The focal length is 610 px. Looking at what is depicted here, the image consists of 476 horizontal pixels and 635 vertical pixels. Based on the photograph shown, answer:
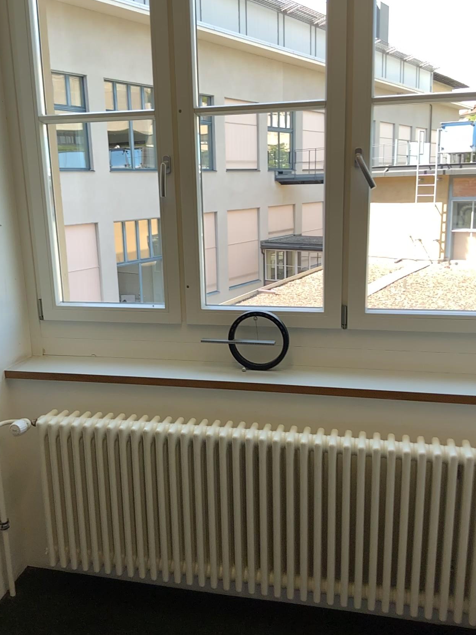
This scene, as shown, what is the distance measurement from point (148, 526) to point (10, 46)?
1885 millimetres

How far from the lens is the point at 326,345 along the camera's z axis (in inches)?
90.0

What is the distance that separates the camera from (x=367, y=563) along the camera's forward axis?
2.13 m

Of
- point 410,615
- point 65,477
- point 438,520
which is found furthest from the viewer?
point 65,477

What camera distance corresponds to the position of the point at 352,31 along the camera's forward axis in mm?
1962

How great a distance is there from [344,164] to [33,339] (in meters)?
1.41

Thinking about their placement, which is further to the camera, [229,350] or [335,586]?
[229,350]

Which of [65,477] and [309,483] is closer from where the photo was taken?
[309,483]

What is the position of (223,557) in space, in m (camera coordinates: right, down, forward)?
(-0.05, 0.86, 2.20)

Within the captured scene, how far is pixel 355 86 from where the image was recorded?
6.65 ft

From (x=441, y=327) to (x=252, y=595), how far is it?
3.98 feet

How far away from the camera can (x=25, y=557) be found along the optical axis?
2403 millimetres

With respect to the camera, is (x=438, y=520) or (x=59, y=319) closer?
(x=438, y=520)

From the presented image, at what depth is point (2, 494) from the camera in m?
2.37

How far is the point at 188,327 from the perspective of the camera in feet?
7.83

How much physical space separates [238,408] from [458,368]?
2.59 feet

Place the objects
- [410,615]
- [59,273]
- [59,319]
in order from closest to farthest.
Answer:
[410,615] < [59,319] < [59,273]

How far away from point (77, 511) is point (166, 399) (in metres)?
0.54

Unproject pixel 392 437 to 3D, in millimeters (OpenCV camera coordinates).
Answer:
(515, 398, 2049)

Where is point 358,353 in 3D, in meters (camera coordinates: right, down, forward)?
(0.44, 0.13, 2.27)

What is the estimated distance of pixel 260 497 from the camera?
2132 mm

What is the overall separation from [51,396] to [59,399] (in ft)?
0.13

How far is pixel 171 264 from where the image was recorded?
2.28 metres
